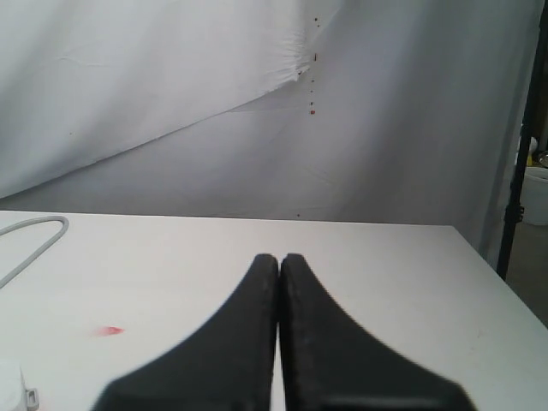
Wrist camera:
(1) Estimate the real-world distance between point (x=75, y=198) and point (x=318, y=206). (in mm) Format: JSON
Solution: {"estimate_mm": 468}
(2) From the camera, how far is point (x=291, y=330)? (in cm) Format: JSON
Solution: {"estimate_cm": 8.0}
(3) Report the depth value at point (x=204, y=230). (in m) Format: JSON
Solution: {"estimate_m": 0.637}
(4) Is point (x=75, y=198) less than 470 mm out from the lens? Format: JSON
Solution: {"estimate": false}
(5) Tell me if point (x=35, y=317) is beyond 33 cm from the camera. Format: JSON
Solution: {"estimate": true}
